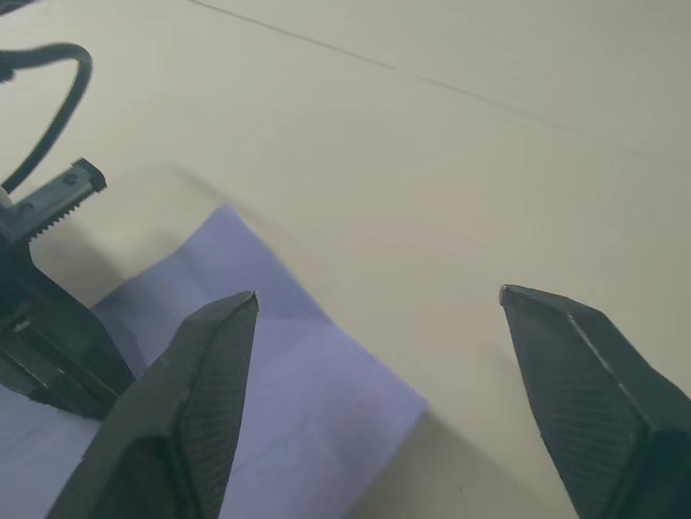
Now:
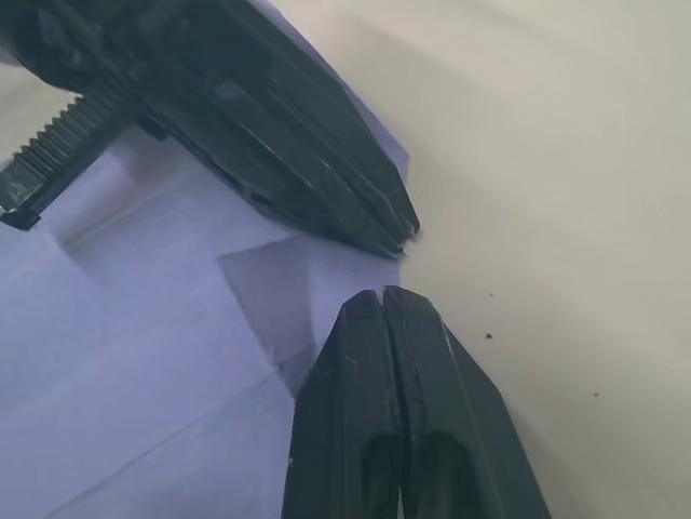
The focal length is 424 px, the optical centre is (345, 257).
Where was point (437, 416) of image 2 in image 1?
on the gripper
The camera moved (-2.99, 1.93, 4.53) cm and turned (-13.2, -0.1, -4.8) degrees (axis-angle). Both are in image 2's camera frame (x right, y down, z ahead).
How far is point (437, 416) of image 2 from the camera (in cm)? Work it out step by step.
Same point in image 1: it moves with the camera, so can't triangulate
Depth: about 5.8 cm
